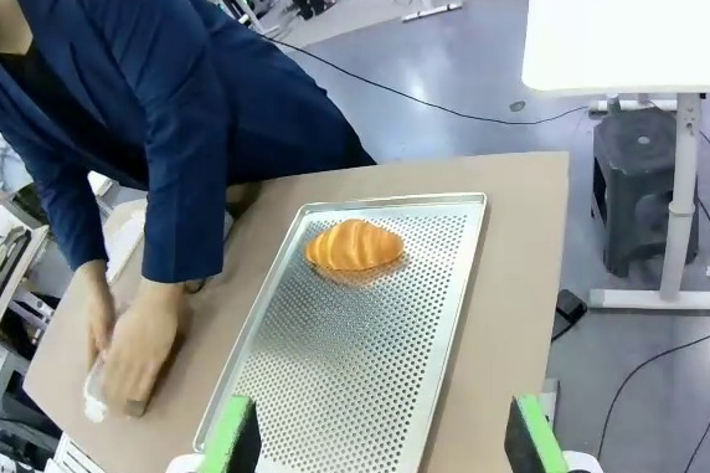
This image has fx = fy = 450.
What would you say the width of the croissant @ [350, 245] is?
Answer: Looks like 72 millimetres.
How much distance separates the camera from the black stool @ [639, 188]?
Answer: Close to 1063 millimetres.
